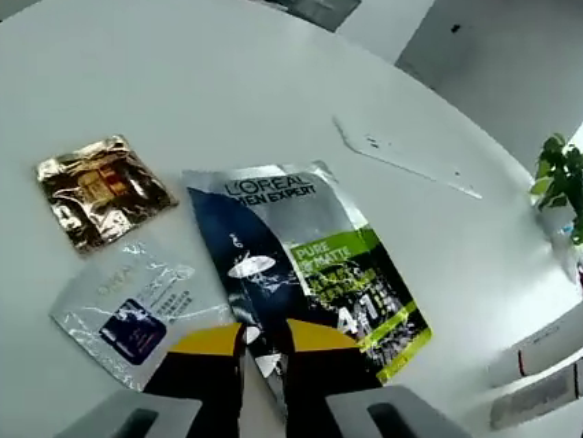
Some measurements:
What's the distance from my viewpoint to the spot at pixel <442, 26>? about 240.2cm
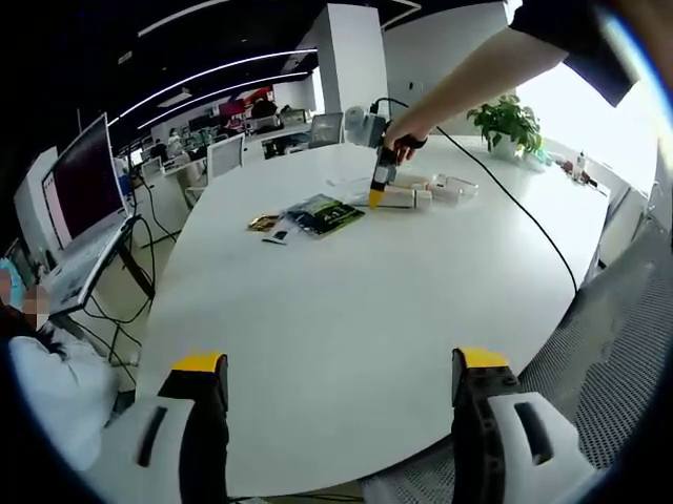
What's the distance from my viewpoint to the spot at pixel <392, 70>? about 275.2cm
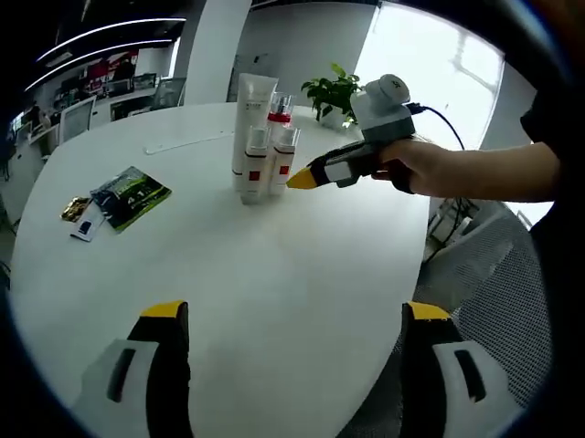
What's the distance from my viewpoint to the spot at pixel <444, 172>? about 15.2cm
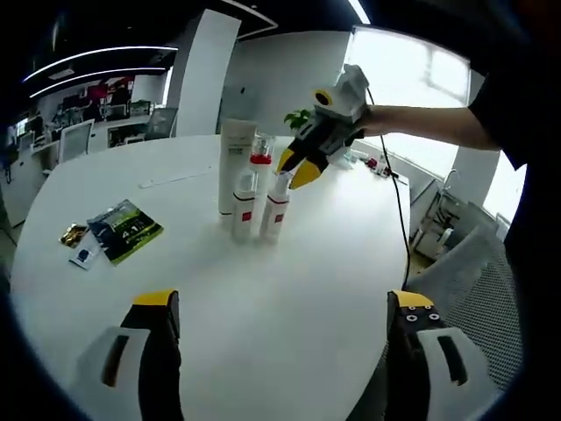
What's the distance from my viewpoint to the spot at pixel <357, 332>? about 18.9cm
